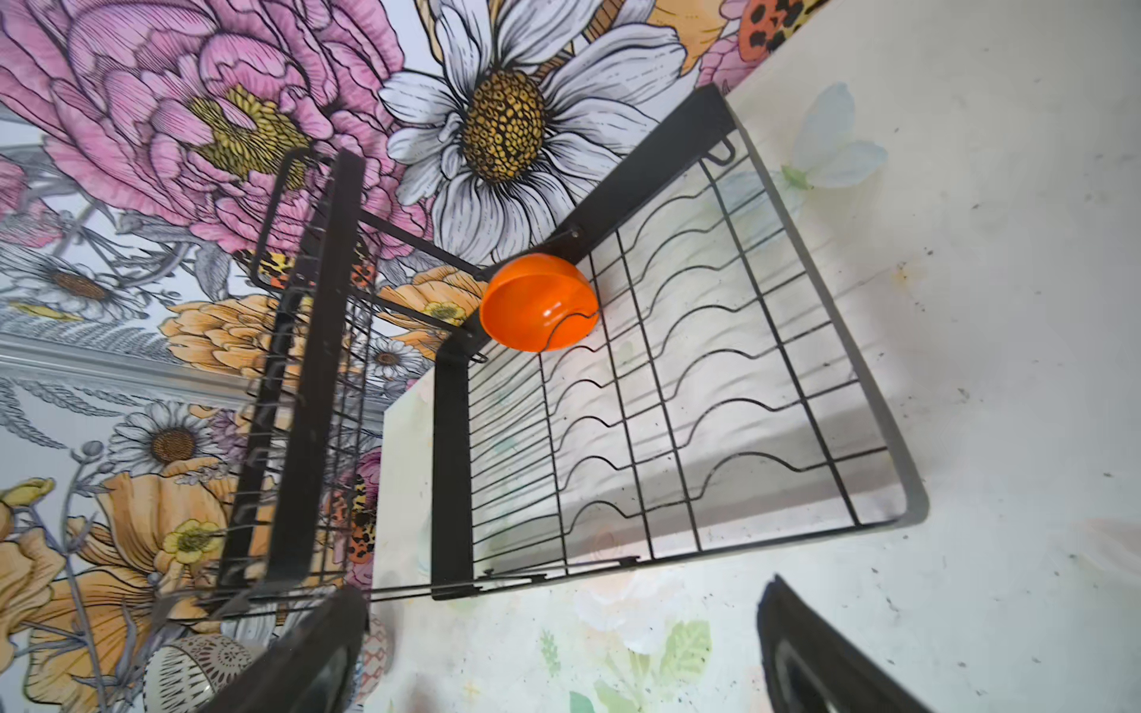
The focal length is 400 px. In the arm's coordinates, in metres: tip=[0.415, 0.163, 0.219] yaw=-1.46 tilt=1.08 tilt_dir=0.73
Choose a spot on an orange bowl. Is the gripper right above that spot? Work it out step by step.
Orange bowl: pixel (541, 303)
Spot straight below the gripper: (824, 555)
Gap right in the picture ≈ -0.197 m
Gap up in the picture ≈ 0.214 m
Picture right, in the arm's axes = (cos(yaw), sin(yaw)) = (cos(-1.46), sin(-1.46)) = (0.111, -0.994)
Picture up, in the arm's axes = (-sin(yaw), cos(yaw)) = (0.994, 0.111)
Move = gap right × picture right + gap up × picture up = -0.197 × (0.111, -0.994) + 0.214 × (0.994, 0.111) = (0.191, 0.220) m
New position = tip + move = (0.415, 0.163) + (0.191, 0.220) = (0.606, 0.383) m
Length of the move = √(0.191² + 0.220²) = 0.291 m
Lined up (within 0.02 m)? 0.291 ≥ 0.02, so no
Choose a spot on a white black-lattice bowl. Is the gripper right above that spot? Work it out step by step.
White black-lattice bowl: pixel (196, 664)
Spot straight below the gripper: (824, 555)
Gap right in the picture ≈ -0.405 m
Gap up in the picture ≈ -0.083 m
Picture right, in the arm's axes = (cos(yaw), sin(yaw)) = (cos(-1.46), sin(-1.46)) = (0.111, -0.994)
Picture up, in the arm's axes = (-sin(yaw), cos(yaw)) = (0.994, 0.111)
Move = gap right × picture right + gap up × picture up = -0.405 × (0.111, -0.994) + (-0.083) × (0.994, 0.111) = (-0.127, 0.393) m
New position = tip + move = (0.415, 0.163) + (-0.127, 0.393) = (0.288, 0.556) m
Length of the move = √((-0.127)² + 0.393²) = 0.413 m
Lined up (within 0.02 m)? 0.413 ≥ 0.02, so no
